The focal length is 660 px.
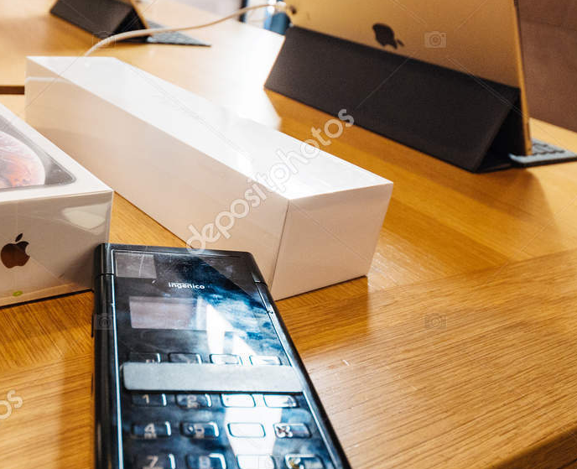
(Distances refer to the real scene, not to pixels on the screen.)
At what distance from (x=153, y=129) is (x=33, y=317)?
0.18m

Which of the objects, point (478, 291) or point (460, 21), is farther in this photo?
point (460, 21)

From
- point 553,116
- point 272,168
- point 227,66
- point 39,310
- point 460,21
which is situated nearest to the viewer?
point 39,310

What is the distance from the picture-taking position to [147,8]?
5.49ft

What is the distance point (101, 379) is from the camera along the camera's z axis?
288 millimetres

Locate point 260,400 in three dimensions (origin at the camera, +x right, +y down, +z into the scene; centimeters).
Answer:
(-1, 8, 30)

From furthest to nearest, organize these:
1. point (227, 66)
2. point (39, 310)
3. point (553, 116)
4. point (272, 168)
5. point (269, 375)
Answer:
point (553, 116), point (227, 66), point (272, 168), point (39, 310), point (269, 375)

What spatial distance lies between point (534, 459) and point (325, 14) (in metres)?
0.67

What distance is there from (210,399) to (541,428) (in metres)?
0.19

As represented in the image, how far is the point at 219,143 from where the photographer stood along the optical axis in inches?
19.3

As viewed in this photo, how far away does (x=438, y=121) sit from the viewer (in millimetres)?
827

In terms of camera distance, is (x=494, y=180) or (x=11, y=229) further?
(x=494, y=180)

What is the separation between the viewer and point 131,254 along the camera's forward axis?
39 cm

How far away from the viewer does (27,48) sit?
98cm

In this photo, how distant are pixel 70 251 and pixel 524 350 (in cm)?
30

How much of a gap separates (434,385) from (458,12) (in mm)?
451

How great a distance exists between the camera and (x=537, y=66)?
2.26 m

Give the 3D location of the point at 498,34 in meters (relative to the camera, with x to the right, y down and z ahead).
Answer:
(0.20, -0.19, 0.69)

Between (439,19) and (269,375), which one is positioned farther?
(439,19)

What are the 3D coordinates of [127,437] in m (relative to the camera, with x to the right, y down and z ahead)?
(-0.07, 0.08, 0.26)

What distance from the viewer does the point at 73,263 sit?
398 millimetres

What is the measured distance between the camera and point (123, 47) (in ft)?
3.71

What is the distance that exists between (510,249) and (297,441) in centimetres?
38
